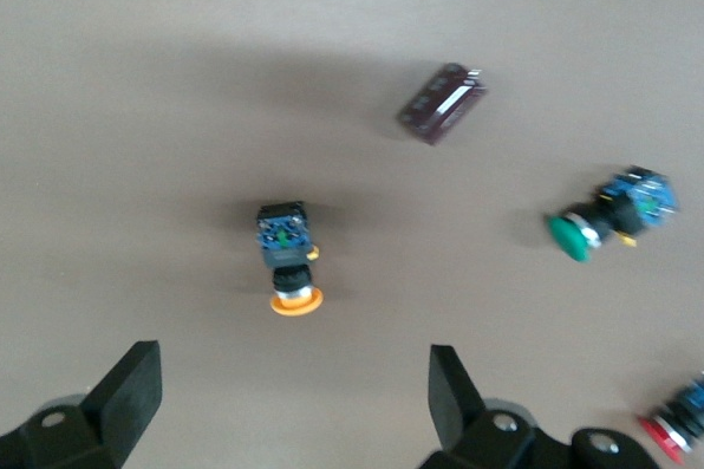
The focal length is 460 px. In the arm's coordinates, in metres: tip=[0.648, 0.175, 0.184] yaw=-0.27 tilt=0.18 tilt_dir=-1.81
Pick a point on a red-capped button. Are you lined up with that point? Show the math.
Red-capped button: pixel (679, 422)
Spot straight below the gripper: (310, 194)
Error right in the image ~ 0.317 m
Error up in the image ~ -0.208 m
Image right, in the arm's axes = (cos(yaw), sin(yaw)) = (cos(-0.27), sin(-0.27)) = (0.964, -0.267)
Image up, in the arm's axes = (-sin(yaw), cos(yaw)) = (0.267, 0.964)
Move = error right * image right + error up * image up = 0.317 * (0.964, -0.267) + (-0.208) * (0.267, 0.964) = (0.250, -0.285) m
Target = tip + move = (0.648, 0.175) + (0.250, -0.285) = (0.898, -0.110) m
Length of the move = sqrt(0.250**2 + (-0.285)**2) = 0.379 m
Lined up (within 0.02 m)? 0.379 >= 0.02, so no
